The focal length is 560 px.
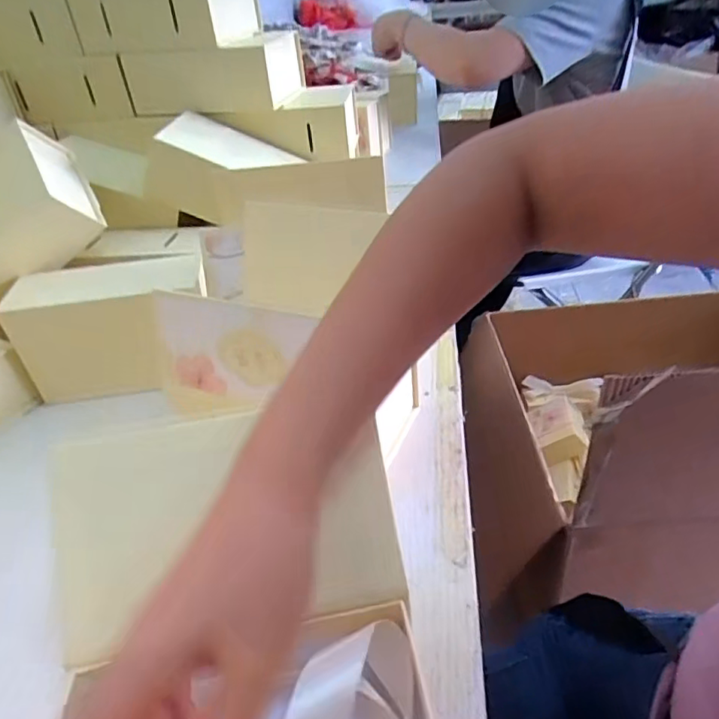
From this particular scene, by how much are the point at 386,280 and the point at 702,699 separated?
0.902 feet

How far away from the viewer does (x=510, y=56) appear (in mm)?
939

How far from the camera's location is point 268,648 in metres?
0.193

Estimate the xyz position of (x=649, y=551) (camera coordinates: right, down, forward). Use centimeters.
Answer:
(36.2, 24.0, 70.1)

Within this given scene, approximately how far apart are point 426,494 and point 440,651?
0.348 feet

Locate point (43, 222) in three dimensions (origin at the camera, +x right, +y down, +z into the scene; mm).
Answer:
(-264, -114, 471)

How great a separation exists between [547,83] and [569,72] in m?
0.045

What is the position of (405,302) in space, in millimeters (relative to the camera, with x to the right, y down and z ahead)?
(22, -27, 269)

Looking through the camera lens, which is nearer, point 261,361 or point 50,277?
point 261,361

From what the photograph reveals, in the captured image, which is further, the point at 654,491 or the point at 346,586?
the point at 654,491

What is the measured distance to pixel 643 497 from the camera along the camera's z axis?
68.9 cm

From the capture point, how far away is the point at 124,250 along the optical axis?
53.6 centimetres

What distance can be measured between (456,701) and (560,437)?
0.838m

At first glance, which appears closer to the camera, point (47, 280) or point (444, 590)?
point (444, 590)

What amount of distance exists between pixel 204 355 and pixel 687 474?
0.595 m

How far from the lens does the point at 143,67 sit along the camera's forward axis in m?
0.576

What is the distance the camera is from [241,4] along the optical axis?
609mm

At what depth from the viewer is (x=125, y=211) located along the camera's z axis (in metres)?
0.553

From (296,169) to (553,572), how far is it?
1.930 feet

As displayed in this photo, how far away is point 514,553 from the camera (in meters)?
0.733

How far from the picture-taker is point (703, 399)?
2.093ft

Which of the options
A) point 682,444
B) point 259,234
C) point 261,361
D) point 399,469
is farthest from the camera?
point 682,444

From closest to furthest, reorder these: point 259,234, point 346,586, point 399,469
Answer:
point 346,586 → point 399,469 → point 259,234
